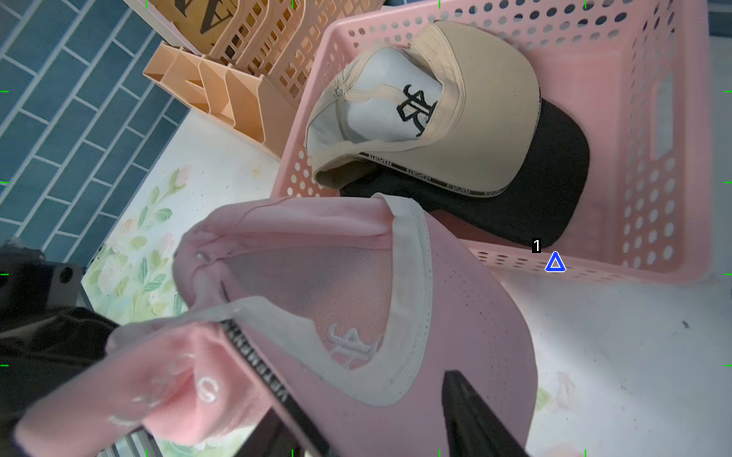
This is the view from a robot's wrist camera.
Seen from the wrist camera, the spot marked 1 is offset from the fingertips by 133 millimeters to the right.
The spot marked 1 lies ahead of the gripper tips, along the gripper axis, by 97 millimeters.
